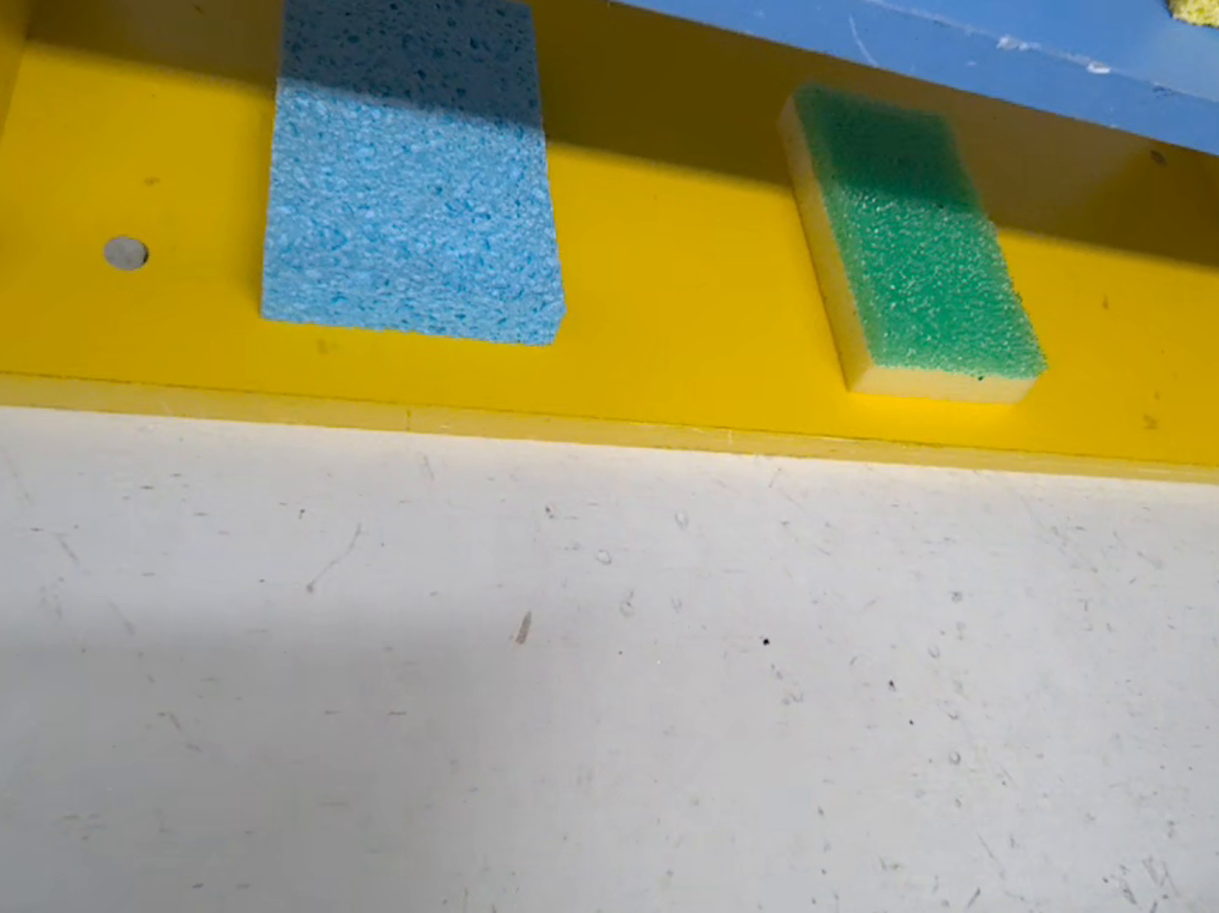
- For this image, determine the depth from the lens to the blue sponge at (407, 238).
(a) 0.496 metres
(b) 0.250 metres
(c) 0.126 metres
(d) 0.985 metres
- (b) 0.250 metres
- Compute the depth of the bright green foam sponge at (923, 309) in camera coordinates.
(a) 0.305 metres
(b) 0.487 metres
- (a) 0.305 metres
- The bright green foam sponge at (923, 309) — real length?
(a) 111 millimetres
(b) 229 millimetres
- (a) 111 millimetres
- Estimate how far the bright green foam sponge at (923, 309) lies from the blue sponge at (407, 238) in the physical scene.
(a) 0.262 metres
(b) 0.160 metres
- (b) 0.160 metres
